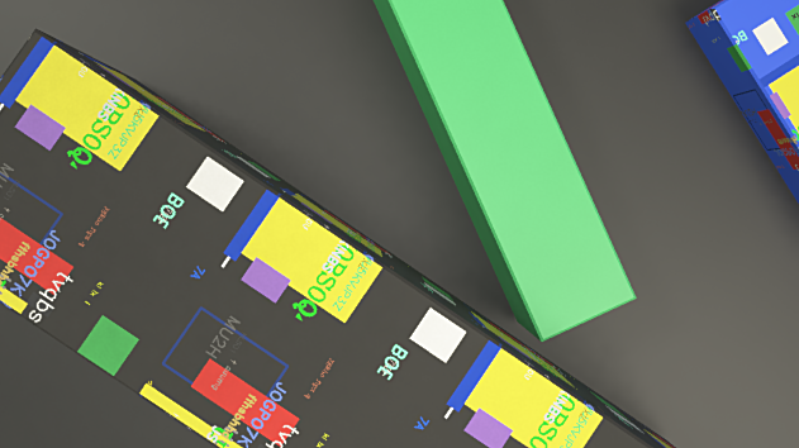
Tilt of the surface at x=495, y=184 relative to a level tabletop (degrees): 0
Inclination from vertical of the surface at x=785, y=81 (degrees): 90
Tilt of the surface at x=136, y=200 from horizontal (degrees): 0
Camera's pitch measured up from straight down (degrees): 3
